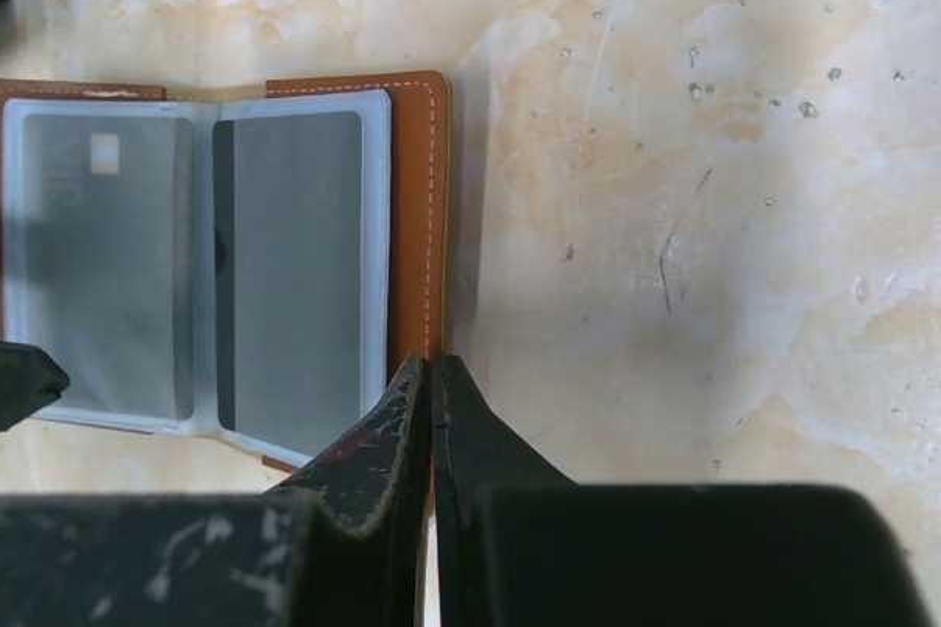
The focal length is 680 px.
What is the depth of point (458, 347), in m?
0.166
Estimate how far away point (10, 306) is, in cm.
20.0
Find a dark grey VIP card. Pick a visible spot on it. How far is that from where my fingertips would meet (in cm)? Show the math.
Where the fingertips would meet: pixel (436, 366), depth ≈ 14.9 cm
Dark grey VIP card: pixel (286, 158), depth ≈ 16.9 cm
Forward = object depth - fingertip depth = 16.9 - 14.9 = 2.0 cm
Right of the fingertips ≈ -3.8 cm
Down from the fingertips ≈ -4.9 cm
Total distance = sqrt(forward^2 + right^2 + down^2) = sqrt(2.0^2 + (-3.8)^2 + (-4.9)^2) = 6.5 cm
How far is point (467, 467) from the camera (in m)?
0.084
